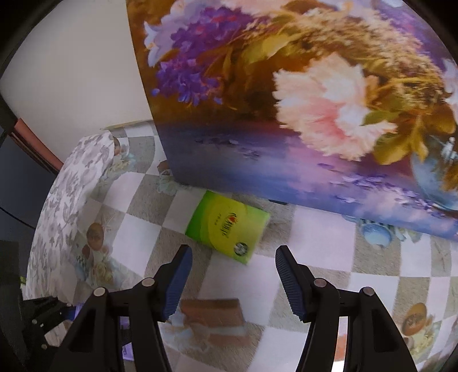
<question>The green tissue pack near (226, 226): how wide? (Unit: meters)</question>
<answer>About 0.064 m across.</answer>
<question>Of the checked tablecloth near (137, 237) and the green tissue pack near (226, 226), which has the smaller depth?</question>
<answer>Going with the green tissue pack.</answer>
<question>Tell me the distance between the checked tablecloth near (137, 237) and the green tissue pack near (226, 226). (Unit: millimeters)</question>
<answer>Just about 118 mm.</answer>
